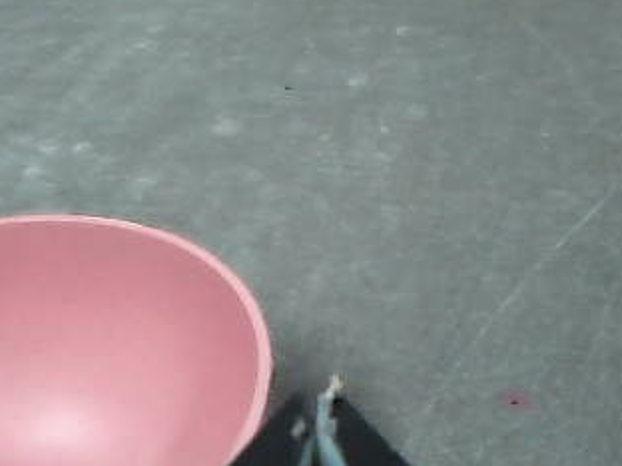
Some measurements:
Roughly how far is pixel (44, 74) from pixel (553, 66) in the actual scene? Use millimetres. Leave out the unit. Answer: 305
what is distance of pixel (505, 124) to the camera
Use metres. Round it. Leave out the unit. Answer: 0.46
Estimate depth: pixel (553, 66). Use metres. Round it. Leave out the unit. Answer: 0.52
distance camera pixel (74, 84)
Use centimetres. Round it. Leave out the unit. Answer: 54
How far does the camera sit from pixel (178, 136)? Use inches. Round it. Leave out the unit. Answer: 19
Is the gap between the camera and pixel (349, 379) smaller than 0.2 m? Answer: no
